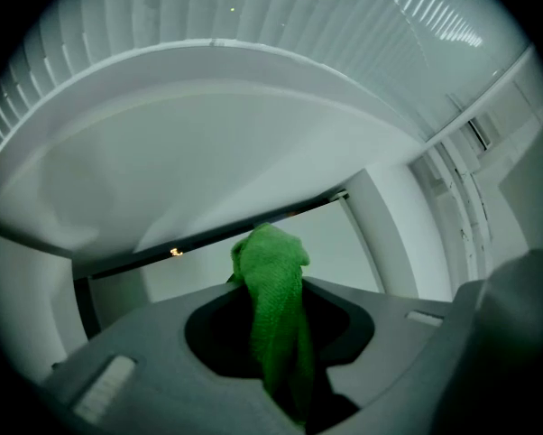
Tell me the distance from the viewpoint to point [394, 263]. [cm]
45.6 centimeters
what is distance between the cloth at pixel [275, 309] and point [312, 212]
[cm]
47.8 centimeters
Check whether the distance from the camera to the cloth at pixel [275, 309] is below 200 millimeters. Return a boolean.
true
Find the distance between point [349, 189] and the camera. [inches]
22.7 inches
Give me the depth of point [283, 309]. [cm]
7.8 centimeters
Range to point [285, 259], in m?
0.084 meters
